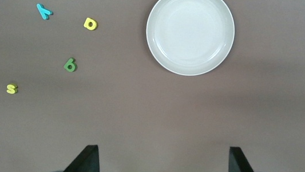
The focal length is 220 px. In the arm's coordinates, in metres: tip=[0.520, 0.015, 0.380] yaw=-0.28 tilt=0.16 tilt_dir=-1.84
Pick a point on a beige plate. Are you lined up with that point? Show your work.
Beige plate: pixel (190, 30)
Going straight down, the gripper lands at: (173, 52)
Gap right in the picture ≈ 0.041 m
Gap up in the picture ≈ 0.050 m
Picture right, in the arm's axes = (cos(yaw), sin(yaw)) = (cos(-0.28), sin(-0.28)) = (0.961, -0.276)
Picture up, in the arm's axes = (-sin(yaw), cos(yaw)) = (0.276, 0.961)
Move = gap right × picture right + gap up × picture up = 0.041 × (0.961, -0.276) + 0.050 × (0.276, 0.961) = (0.053, 0.037) m
New position = tip + move = (0.520, 0.015) + (0.053, 0.037) = (0.573, 0.052) m
Length of the move = √(0.053² + 0.037²) = 0.065 m
Lined up (within 0.02 m)? 0.065 ≥ 0.02, so no
